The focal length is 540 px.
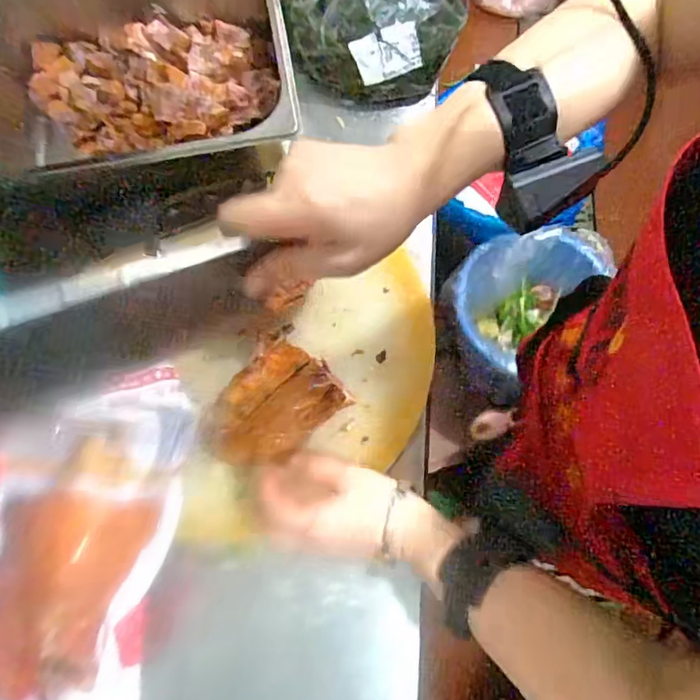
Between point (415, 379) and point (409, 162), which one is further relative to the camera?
point (415, 379)

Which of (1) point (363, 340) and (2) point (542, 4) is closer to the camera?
(1) point (363, 340)

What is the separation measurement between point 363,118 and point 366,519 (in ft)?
1.513

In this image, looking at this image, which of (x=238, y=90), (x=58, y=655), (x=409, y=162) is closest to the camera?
(x=409, y=162)

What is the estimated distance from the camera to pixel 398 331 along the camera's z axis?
22.07 inches

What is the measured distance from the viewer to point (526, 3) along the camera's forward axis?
148.4 centimetres

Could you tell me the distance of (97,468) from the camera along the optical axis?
499 mm

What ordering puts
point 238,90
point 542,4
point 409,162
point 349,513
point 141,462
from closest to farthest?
1. point 409,162
2. point 349,513
3. point 141,462
4. point 238,90
5. point 542,4

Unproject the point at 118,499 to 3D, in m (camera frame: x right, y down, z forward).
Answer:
(-0.181, 0.118, 0.499)

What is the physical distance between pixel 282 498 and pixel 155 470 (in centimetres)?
13.7

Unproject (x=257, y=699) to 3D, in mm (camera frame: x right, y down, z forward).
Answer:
(-74, 310, 540)

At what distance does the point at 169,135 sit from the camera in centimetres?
59.3

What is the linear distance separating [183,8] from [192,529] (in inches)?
22.30

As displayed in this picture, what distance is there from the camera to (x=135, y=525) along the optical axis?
1.635 feet

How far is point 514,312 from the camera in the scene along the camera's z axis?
1252 millimetres

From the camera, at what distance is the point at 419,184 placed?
0.965 ft

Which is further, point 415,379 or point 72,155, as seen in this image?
point 72,155

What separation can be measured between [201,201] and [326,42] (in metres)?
0.227

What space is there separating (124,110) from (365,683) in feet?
2.032

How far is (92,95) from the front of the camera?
629mm

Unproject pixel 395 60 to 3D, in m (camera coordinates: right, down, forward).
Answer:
(0.053, -0.326, 0.583)

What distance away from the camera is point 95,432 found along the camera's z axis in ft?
1.656

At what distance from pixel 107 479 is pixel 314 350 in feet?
0.649
